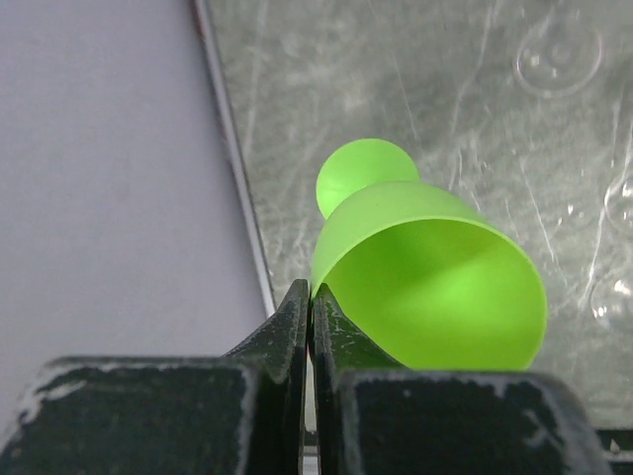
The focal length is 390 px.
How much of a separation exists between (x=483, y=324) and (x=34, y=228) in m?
0.274

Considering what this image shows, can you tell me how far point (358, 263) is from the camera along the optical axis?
19.8 centimetres

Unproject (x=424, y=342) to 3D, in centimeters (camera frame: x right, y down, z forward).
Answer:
(5.0, 4.7, 17.6)

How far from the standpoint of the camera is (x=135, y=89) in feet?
1.176

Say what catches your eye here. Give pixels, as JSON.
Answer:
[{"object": "green glass", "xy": [425, 287]}]

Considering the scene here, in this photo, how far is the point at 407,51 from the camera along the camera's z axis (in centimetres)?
37.0

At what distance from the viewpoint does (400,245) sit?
19.9 cm

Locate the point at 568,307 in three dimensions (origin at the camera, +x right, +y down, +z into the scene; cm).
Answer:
(23.5, 6.2, 35.6)

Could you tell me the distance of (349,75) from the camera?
0.392m

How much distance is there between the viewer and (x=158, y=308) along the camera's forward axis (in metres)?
0.338

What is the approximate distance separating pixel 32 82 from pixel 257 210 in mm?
236

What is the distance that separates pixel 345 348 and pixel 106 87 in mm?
339

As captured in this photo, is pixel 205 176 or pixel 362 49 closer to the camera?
pixel 362 49

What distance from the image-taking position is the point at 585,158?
335 millimetres

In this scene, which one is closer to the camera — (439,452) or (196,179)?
(439,452)

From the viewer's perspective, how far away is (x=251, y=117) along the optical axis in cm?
43.4

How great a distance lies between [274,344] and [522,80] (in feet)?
1.180

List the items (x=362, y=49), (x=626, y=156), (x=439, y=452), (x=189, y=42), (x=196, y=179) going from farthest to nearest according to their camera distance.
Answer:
(x=189, y=42) → (x=196, y=179) → (x=362, y=49) → (x=626, y=156) → (x=439, y=452)
